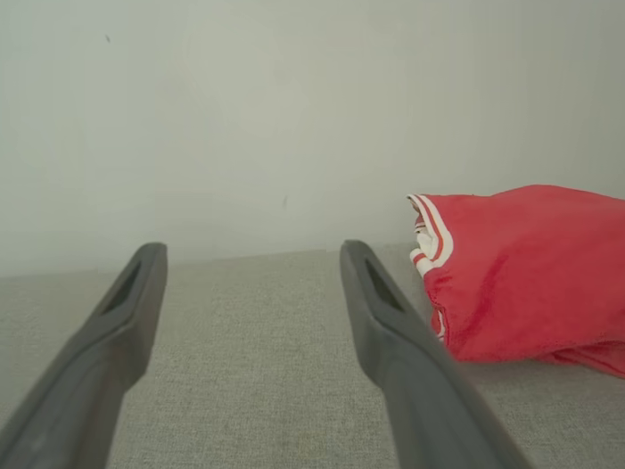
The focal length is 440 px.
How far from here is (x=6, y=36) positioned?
0.502 meters

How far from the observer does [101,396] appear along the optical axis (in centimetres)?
6.9

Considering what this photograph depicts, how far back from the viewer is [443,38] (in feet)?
1.594

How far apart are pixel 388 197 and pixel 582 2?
0.945 feet

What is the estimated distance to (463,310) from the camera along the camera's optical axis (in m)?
0.255

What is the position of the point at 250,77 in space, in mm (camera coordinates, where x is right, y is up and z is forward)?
(-74, 189, 513)

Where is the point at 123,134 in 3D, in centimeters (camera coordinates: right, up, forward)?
(-24.9, 13.2, 55.3)

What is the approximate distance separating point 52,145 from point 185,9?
0.266 m

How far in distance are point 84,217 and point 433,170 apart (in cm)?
48.5

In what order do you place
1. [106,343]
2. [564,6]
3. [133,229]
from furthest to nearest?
[133,229] → [564,6] → [106,343]

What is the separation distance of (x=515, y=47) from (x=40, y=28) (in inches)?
21.99

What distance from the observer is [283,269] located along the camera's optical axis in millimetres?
419

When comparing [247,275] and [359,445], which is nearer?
[359,445]

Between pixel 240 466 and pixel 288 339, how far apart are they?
9.9 centimetres

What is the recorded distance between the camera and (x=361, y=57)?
499mm

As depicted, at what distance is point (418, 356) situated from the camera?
0.079 m

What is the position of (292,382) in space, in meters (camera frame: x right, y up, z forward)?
(-0.013, -0.093, 0.282)

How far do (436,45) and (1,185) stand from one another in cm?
61.6

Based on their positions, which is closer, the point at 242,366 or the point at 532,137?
the point at 242,366

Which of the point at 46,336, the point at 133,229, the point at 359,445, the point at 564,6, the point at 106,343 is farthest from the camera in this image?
the point at 133,229

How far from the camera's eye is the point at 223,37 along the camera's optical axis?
0.494m

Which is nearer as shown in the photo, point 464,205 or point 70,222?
point 464,205

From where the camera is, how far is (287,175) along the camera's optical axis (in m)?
0.567
